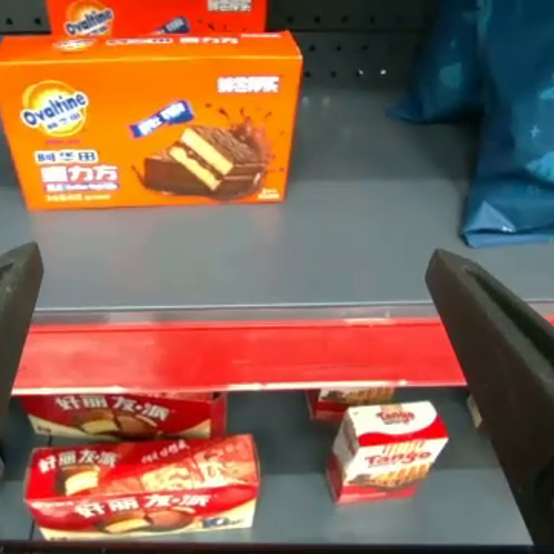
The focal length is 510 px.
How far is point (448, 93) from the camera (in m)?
0.446
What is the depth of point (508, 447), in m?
0.091
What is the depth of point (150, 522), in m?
0.571
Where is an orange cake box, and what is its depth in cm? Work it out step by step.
Pixel: (148, 120)
Endpoints: (3, 123), (293, 118)
Span in pixels = sqrt((293 - 3)^2 + (123 - 118)^2) = 290 px
True span: about 17.9 cm
Distance from the camera = focal length * true span / span in pixels = 510 * 17.9 / 290 = 31.5 cm
